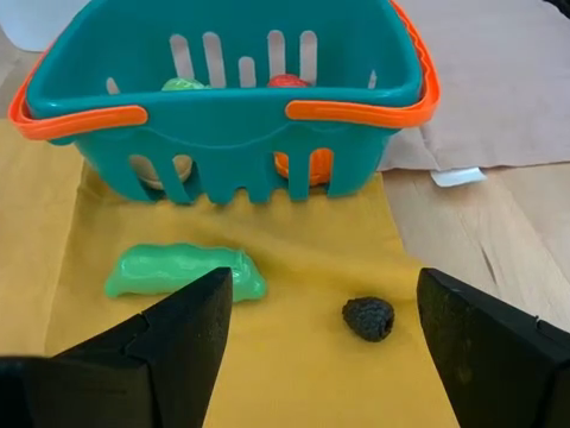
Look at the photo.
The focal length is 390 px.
measured fingertip distance to the pale green ridged toy vegetable at (154, 268):
13.6 cm
forward TCP travel left to the basket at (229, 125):
9.4 cm
end effector line-up move for the yellow cloth at (305, 378):
left 0.3 cm, down 8.9 cm
the basket side relative to gripper (left/right):
left
